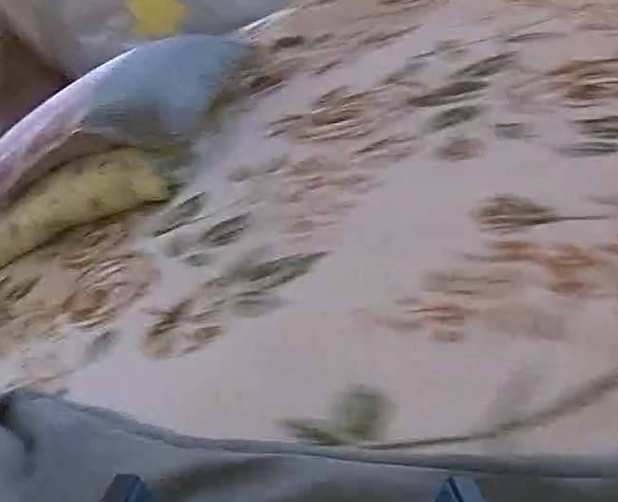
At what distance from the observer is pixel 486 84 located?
0.576 metres

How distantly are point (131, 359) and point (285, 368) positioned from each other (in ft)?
0.585

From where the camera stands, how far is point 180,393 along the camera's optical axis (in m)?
0.408

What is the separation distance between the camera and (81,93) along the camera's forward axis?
0.798m

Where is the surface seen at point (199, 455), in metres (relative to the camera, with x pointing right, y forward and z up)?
(-0.059, 0.298, -0.109)

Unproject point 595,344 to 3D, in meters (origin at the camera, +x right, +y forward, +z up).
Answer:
(0.143, 0.265, -0.042)

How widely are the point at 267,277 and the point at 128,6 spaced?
1.608 meters

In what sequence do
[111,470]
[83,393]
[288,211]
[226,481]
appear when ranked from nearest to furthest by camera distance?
[226,481]
[111,470]
[83,393]
[288,211]

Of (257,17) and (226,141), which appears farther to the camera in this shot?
(257,17)

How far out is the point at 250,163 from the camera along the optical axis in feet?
2.283

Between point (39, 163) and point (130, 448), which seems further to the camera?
point (39, 163)

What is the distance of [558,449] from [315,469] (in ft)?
0.360

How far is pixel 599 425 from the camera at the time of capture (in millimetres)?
228

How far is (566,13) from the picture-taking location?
0.647 meters

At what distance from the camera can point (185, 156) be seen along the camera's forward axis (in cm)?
79.0

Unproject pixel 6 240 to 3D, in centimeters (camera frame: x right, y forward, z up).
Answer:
(-48.0, 85.1, 3.0)

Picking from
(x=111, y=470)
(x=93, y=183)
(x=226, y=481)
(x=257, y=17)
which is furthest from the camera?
(x=257, y=17)

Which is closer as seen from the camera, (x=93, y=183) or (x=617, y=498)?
(x=617, y=498)

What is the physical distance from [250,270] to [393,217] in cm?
13.2

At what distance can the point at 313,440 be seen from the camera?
0.306 meters

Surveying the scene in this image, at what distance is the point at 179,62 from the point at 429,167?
18.99 inches

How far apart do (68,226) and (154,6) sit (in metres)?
1.187

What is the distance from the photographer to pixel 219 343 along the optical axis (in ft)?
1.439
